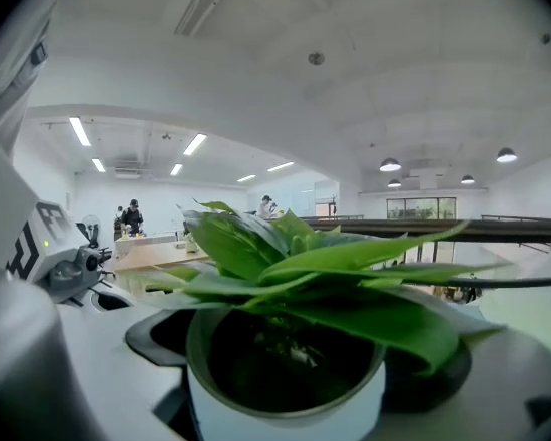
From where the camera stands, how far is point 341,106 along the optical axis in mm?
2804

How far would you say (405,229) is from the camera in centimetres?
44.7

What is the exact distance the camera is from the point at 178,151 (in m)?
4.566

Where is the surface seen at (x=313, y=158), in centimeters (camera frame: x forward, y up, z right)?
(327.9, 142.3, 84.9)

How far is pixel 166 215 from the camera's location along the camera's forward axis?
5.680m

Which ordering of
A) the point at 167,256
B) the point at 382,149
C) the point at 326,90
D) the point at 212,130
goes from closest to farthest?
the point at 167,256, the point at 212,130, the point at 326,90, the point at 382,149

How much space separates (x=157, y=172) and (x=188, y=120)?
5.350m

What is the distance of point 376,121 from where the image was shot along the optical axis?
9.764ft

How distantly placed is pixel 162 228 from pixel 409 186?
1031.5 cm

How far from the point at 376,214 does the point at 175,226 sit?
8962mm

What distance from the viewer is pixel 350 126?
11.079 feet

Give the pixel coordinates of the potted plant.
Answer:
(292, 366)

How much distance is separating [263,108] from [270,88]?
450mm

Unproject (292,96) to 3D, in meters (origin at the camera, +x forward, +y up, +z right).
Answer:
(2.481, 2.418, 0.287)

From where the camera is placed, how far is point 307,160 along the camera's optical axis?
10.328 feet

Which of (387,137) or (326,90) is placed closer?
(326,90)

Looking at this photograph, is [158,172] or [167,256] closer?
[167,256]

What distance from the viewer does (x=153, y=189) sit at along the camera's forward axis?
5.229m
